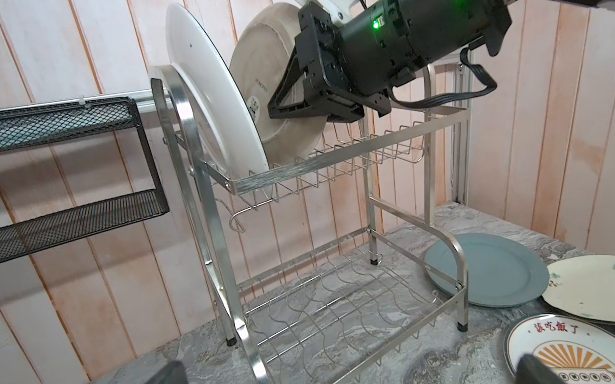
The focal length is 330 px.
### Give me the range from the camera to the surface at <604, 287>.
19.3 inches

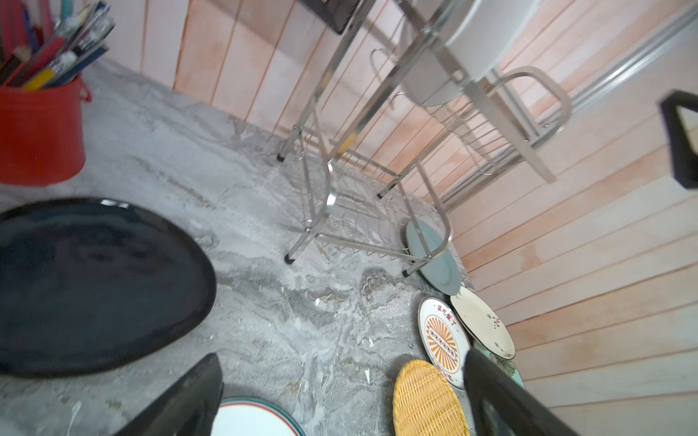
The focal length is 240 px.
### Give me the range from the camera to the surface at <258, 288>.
13.8 inches

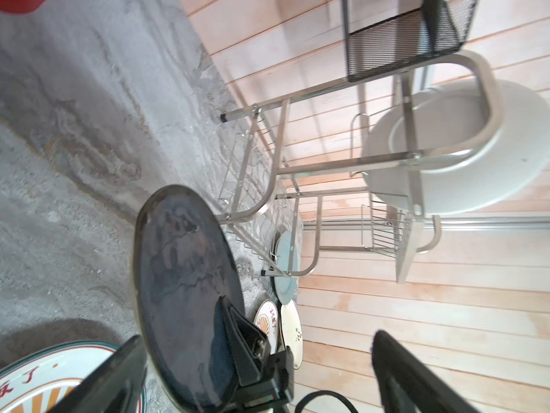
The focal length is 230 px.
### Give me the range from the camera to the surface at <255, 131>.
17.2 inches

